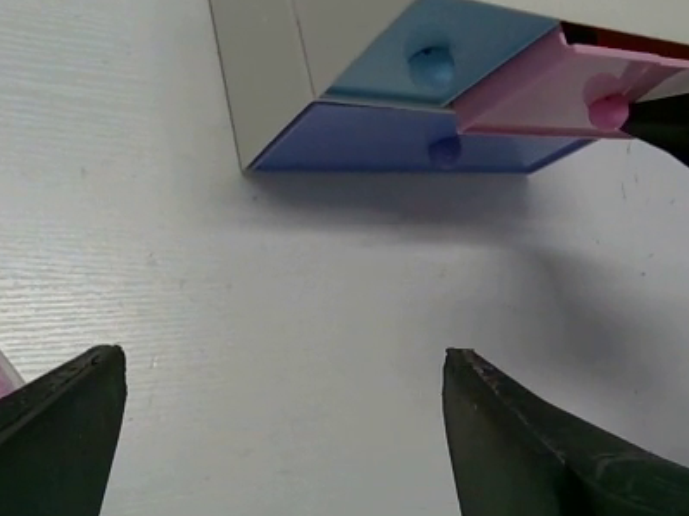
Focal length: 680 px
Measured from the camera, the farther of the surface at (285, 75) and the surface at (19, 454) is the surface at (285, 75).
The estimated depth of the light-blue drawer @ (430, 47) from the camera is 0.28 m.
Looking at the surface at (111, 444) and the surface at (682, 218), the camera sits closer to the surface at (111, 444).
